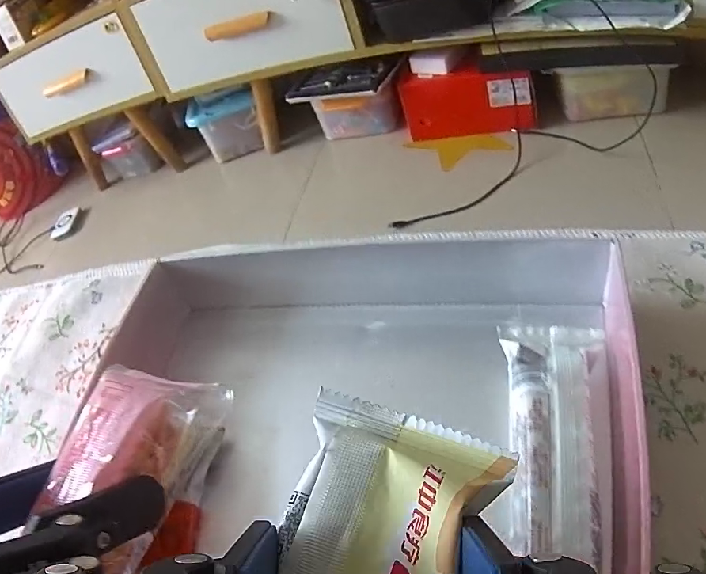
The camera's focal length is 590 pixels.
Q: please estimate depth for the shallow pink-walled cardboard box at column 620, row 309
A) 388 mm B) 239 mm C) 629 mm
A: B
Q: In the actual world, the spot at column 559, row 112 is how far from the shallow pink-walled cardboard box at column 620, row 309?
A) 510 mm B) 301 mm C) 1463 mm D) 864 mm
A: D
Q: How much more distant from the viewpoint is the spot at column 700, row 440 than the yellow-silver foil snack pouch at column 375, row 554?
A) 61 mm B) 152 mm C) 96 mm
A: C
Q: In this picture, how far from the camera is the spot at column 230, row 534?
A) 249 mm B) 401 mm
A: A
Q: what is distance of the spot at column 243, row 227 to the camera
A) 1721 mm B) 1016 mm C) 600 mm
A: B
Q: Distance of the spot at column 27, row 52 relative to the yellow-silver foil snack pouch at column 375, row 554?
A) 1234 mm B) 2837 mm C) 1871 mm
A: A
Q: Guess how far the spot at column 559, row 112 is from the lens.
A) 399 mm B) 1575 mm C) 996 mm D) 630 mm
A: C
Q: At what distance from the camera does the spot at column 195, row 191 appear?
A) 331 mm B) 1162 mm C) 504 mm D) 765 mm
A: B
